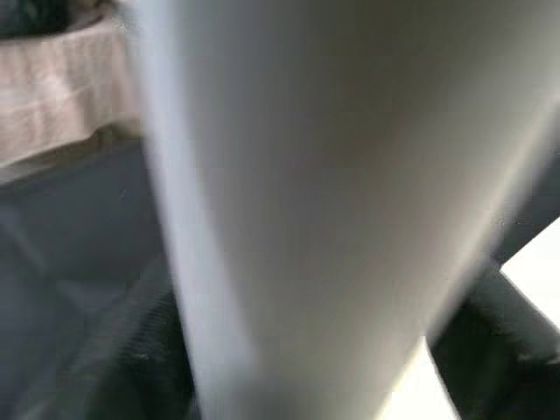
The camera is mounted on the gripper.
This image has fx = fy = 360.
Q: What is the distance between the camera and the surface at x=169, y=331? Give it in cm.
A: 6.1
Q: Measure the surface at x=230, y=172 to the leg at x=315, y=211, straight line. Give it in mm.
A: 12
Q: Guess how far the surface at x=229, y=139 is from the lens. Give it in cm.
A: 4.4
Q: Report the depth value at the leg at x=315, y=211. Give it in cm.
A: 4.7
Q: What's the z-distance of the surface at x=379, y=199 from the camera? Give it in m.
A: 0.044
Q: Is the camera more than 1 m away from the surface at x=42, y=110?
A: No.
